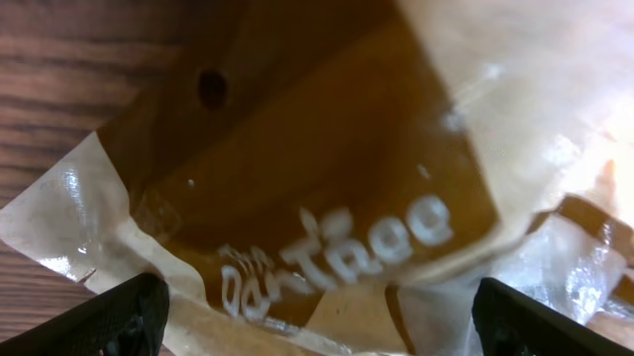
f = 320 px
Input: Estimate the distance between the fingertips and the packet seen at <342, 157>. (Unit: millimeters) Answer in a sentence.
Output: The packet seen at <342, 157> sits 43 mm from the gripper's fingertips.
